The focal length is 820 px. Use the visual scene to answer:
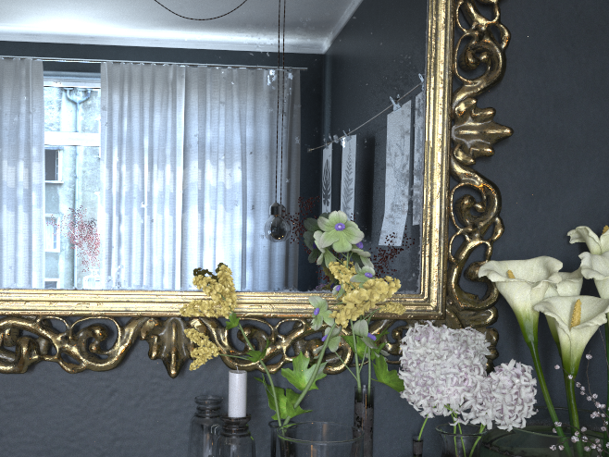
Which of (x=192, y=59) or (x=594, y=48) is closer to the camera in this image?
(x=192, y=59)

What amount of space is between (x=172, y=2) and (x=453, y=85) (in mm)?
466

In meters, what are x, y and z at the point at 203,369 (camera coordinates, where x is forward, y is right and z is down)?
(1.30, -0.16, 0.23)

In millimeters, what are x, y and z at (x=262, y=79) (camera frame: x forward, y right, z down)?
(1292, -66, -232)

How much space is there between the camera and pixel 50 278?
125cm

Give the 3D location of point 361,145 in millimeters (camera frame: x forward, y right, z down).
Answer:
(1312, 90, -130)

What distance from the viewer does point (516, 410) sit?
95 cm

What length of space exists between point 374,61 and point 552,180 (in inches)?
14.0

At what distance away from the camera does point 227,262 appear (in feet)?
4.21

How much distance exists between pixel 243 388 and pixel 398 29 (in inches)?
24.2

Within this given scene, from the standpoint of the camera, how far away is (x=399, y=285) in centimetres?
119

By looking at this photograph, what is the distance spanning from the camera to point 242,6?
1289mm

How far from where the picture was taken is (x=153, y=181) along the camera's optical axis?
1268 mm

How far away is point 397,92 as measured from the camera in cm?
132

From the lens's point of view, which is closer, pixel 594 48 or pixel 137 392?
pixel 137 392

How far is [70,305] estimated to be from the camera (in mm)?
1237

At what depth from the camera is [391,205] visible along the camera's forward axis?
4.33 ft

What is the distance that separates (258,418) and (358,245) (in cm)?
32

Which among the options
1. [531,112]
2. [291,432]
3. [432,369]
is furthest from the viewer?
[531,112]

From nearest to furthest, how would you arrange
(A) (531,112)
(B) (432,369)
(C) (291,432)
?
(B) (432,369) → (C) (291,432) → (A) (531,112)

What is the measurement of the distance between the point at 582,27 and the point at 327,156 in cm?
48

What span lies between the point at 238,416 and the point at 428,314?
365 mm

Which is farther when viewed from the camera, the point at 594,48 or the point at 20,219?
the point at 594,48
